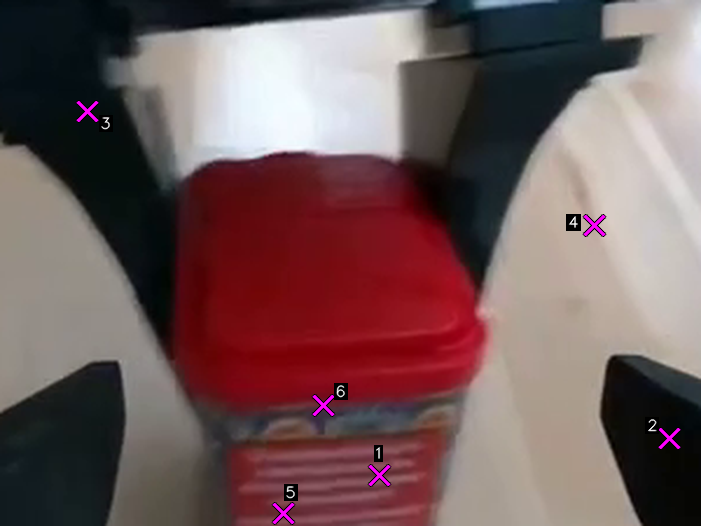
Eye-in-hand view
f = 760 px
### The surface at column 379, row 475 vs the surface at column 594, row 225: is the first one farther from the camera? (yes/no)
No

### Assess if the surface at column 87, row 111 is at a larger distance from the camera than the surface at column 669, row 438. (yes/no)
Yes

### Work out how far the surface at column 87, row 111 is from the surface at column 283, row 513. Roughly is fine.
7 cm

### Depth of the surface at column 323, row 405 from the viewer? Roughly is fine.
11 cm

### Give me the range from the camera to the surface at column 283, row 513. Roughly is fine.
13 cm

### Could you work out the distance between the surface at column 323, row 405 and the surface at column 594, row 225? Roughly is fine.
19 cm

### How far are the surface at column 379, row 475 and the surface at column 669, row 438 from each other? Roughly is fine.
5 cm

